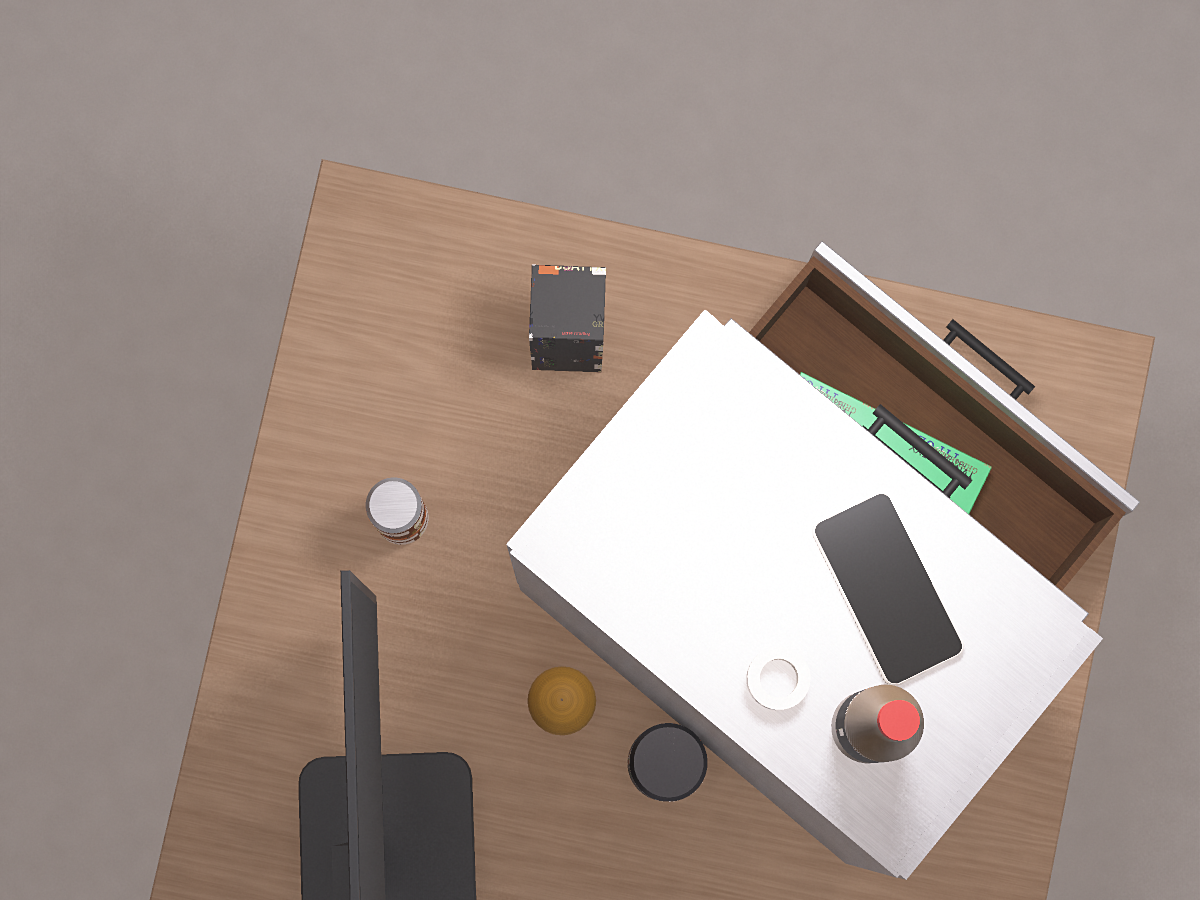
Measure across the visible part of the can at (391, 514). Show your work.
Real size ~ 5.2 cm
Edge pixels: (374, 526), (419, 496)
Size in the image = sqrt((419 - 374)**2 + (526 - 496)**2) = 54 px
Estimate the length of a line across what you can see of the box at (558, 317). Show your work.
Real size ~ 6.8 cm
Edge pixels: (530, 317), (603, 319)
Size in the image = sqrt((603 - 530)**2 + (319 - 317)**2) = 73 px
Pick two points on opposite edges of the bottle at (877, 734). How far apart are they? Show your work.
Real size ~ 6.0 cm
Edge pixels: (877, 685), (877, 762)
Size in the image = 762 - 685 = 77 px
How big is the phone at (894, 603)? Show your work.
Real size ~ 15.0 cm
Edge pixels: (846, 507), (928, 670)
Size in the image = sqrt((928 - 846)**2 + (670 - 507)**2) = 182 px
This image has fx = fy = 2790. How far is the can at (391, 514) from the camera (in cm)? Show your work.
Depth = focal length * real size / size in the image = 2790 * 5.2 / 54 = 268.7 cm
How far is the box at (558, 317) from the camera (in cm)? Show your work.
Depth = focal length * real size / size in the image = 2790 * 6.8 / 73 = 259.9 cm
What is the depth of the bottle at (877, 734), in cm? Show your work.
Depth = focal length * real size / size in the image = 2790 * 6.0 / 77 = 217.4 cm
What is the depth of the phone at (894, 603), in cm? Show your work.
Depth = focal length * real size / size in the image = 2790 * 15.0 / 182 = 229.9 cm
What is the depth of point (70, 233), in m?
3.743
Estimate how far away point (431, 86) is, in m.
3.772
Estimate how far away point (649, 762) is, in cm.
263.1
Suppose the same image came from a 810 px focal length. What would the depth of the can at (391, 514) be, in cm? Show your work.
Depth = focal length * real size / size in the image = 810 * 5.2 / 54 = 78.0 cm
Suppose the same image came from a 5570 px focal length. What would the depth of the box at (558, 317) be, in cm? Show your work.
Depth = focal length * real size / size in the image = 5570 * 6.8 / 73 = 518.8 cm
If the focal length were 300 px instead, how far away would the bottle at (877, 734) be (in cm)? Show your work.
Depth = focal length * real size / size in the image = 300 * 6.0 / 77 = 23.4 cm
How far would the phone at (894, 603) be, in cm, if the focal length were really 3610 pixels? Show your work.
Depth = focal length * real size / size in the image = 3610 * 15.0 / 182 = 297.5 cm
